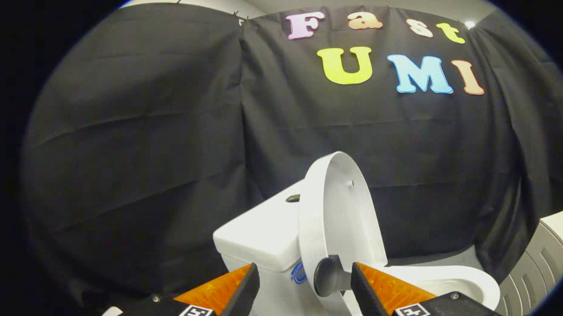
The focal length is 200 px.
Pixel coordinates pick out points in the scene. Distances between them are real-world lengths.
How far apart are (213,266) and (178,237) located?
253 millimetres

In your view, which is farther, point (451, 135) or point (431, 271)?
point (451, 135)

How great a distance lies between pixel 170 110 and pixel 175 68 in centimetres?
27.5

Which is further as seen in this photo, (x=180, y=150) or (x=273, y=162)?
(x=273, y=162)

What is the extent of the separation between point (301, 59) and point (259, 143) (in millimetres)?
645

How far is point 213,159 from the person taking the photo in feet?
3.068

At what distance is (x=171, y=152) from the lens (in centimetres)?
77.3

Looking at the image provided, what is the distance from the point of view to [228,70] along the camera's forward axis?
106.6 cm

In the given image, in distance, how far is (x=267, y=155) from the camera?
108.1cm

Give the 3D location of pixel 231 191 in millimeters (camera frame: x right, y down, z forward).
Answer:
(-264, 190, 979)

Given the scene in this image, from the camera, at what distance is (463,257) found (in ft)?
2.075

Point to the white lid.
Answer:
[334,213]

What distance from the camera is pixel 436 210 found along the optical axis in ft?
2.595

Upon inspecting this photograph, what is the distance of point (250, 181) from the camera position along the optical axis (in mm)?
1099

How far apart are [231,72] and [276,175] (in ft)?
2.540

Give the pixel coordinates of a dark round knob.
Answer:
(329, 276)

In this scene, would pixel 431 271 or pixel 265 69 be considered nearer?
pixel 431 271

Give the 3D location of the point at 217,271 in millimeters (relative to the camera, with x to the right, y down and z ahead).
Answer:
(-347, 623, 784)

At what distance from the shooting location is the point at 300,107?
1069 mm

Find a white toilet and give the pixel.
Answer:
[271,243]
